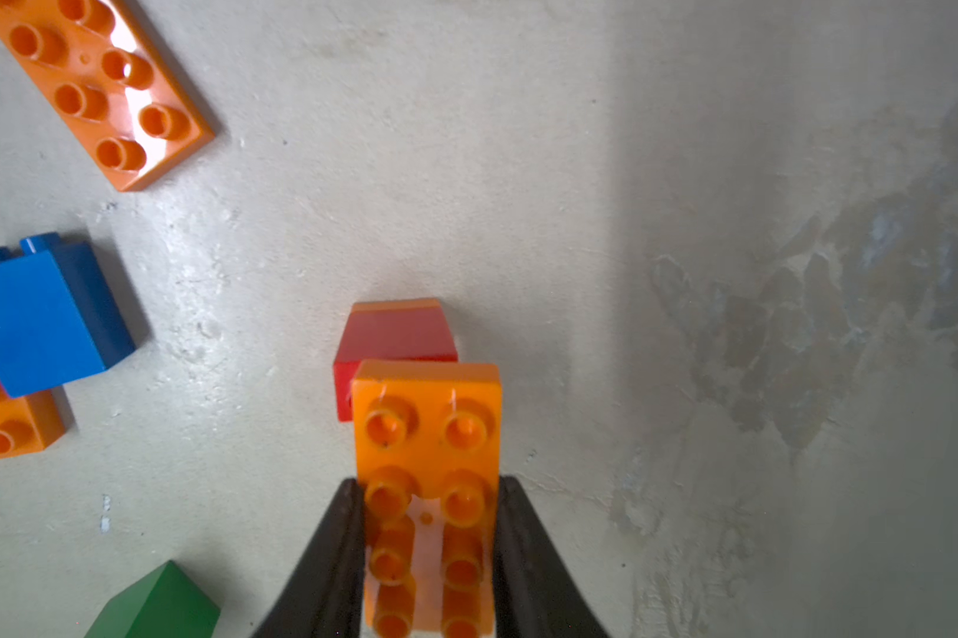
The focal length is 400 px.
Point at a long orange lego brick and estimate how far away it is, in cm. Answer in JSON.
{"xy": [427, 450], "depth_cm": 8.8}
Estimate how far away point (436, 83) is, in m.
0.13
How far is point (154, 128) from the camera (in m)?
0.12
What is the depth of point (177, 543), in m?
0.16
